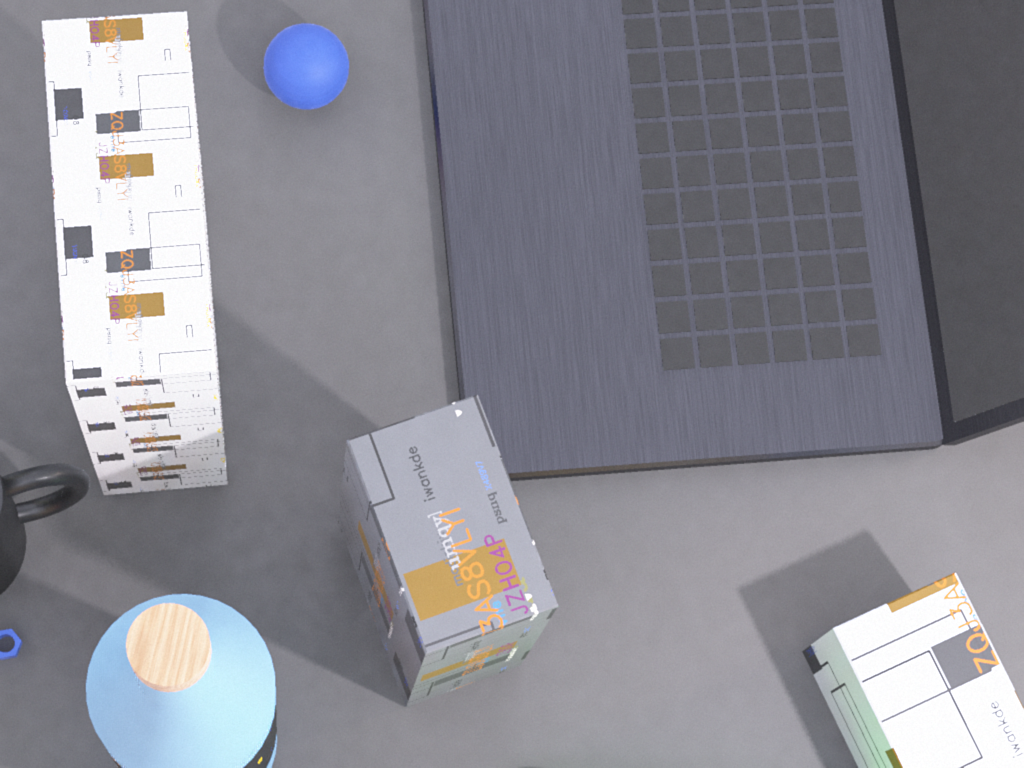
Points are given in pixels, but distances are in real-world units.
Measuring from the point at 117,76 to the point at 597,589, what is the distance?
360 mm

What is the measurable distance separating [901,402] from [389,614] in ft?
0.966

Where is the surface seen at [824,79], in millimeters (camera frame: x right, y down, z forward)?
(161, -157, 1292)

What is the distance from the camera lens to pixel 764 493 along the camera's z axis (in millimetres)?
1248

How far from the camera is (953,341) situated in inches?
49.09

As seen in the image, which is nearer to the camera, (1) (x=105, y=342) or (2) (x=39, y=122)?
(1) (x=105, y=342)

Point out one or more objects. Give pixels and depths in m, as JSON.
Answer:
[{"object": "box", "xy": [442, 550], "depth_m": 1.046}, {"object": "ball", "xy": [306, 66], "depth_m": 1.239}]

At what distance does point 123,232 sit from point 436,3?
316mm

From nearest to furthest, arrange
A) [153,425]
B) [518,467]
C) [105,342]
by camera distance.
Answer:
[105,342] < [153,425] < [518,467]

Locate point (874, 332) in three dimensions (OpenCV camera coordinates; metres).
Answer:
(0.182, -0.026, 1.260)

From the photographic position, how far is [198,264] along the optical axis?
3.359 ft

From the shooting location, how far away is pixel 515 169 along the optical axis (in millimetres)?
1266

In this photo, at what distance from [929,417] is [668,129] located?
197mm

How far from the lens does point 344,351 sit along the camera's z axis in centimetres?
124.7

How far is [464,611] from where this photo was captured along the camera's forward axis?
104.0 centimetres

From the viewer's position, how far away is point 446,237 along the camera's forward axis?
125.6 centimetres

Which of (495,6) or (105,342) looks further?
(495,6)

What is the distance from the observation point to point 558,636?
1221 mm
